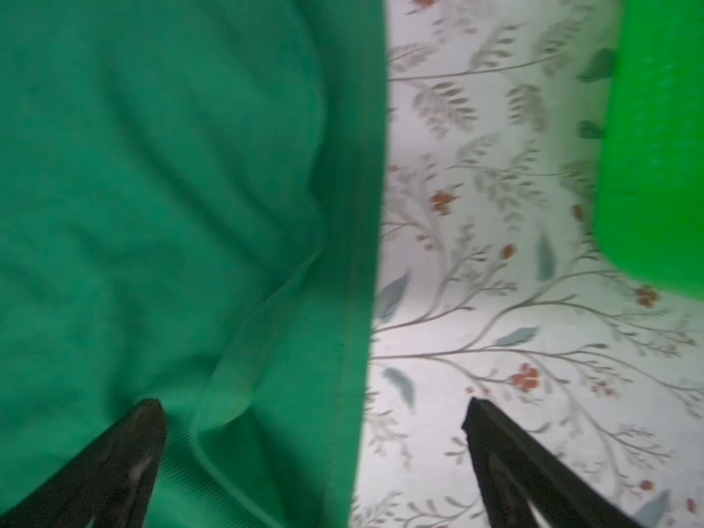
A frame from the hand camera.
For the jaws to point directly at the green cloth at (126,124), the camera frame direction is up.
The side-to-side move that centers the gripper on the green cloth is 9.6 cm to the left.
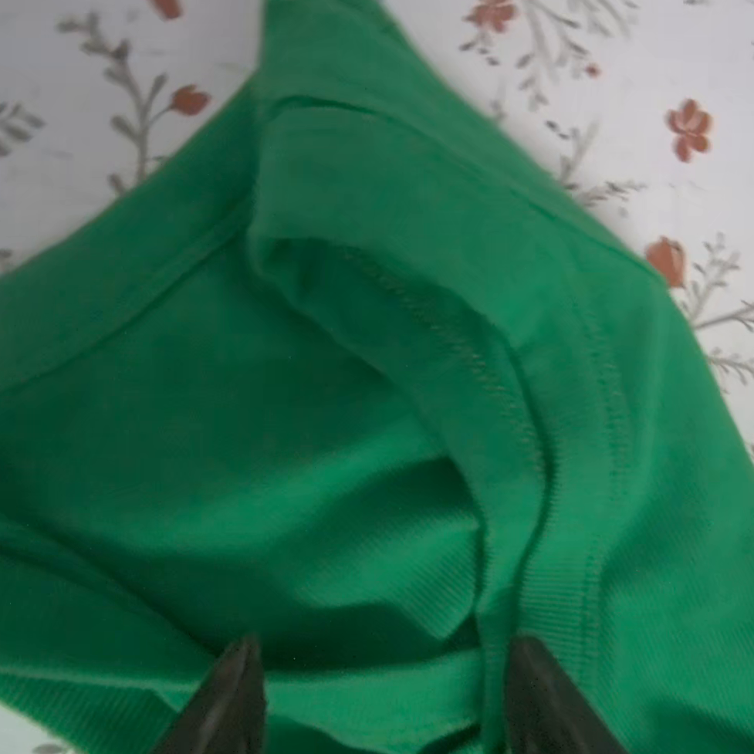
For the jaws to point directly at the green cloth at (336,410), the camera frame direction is up.
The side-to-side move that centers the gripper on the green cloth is 1.3 cm to the left.
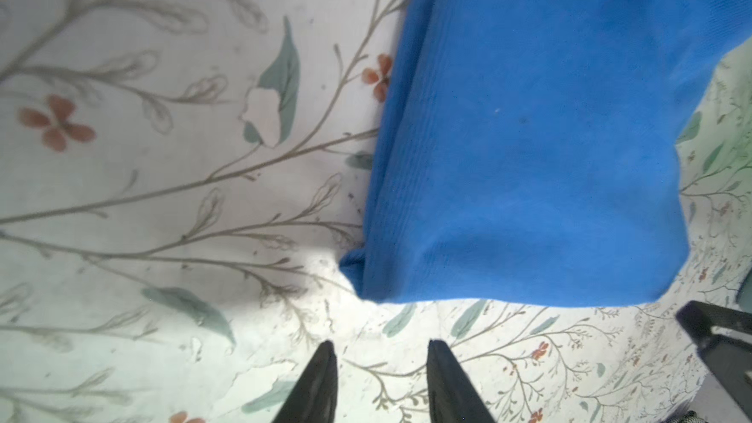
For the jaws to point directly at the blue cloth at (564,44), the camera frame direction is up.
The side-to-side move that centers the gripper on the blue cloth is 6.4 cm to the right.
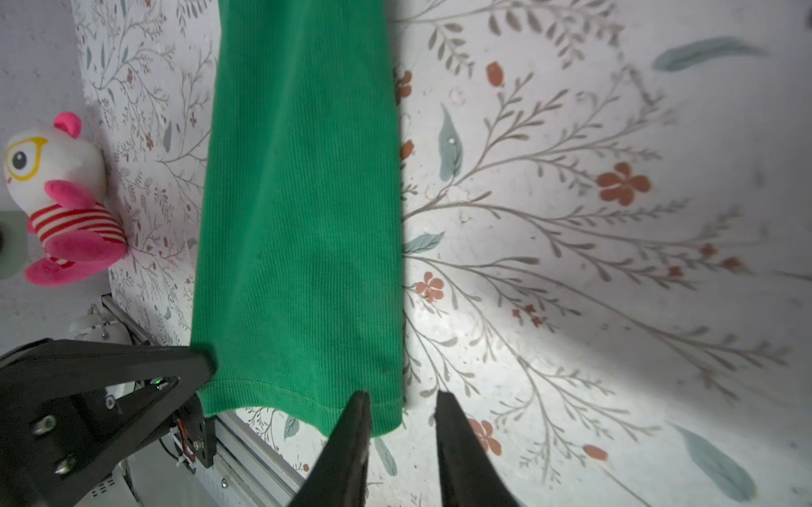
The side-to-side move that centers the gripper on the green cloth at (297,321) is 5.7 cm to the left.
